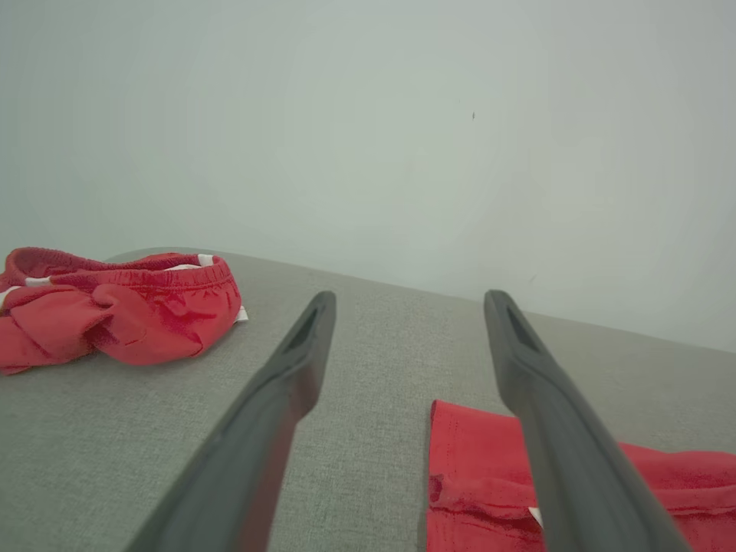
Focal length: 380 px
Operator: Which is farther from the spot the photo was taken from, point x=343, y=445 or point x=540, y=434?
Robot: Point x=343, y=445.
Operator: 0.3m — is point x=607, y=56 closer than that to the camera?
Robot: No.
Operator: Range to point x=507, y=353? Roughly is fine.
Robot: Approximately 0.08m.
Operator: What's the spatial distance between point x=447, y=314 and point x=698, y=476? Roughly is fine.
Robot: Approximately 0.27m.
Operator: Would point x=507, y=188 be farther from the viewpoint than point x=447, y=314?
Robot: Yes.
